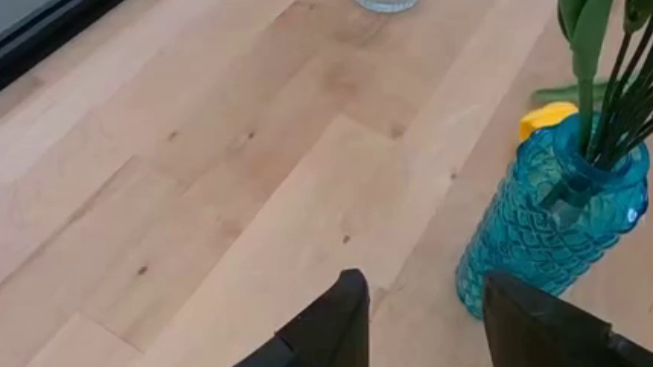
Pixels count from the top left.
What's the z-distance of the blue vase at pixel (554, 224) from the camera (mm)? 185 mm
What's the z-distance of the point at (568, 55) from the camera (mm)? 386 mm
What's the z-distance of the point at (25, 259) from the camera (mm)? 300 mm
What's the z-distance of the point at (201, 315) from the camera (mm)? 278 mm
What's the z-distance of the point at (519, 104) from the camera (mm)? 358 mm
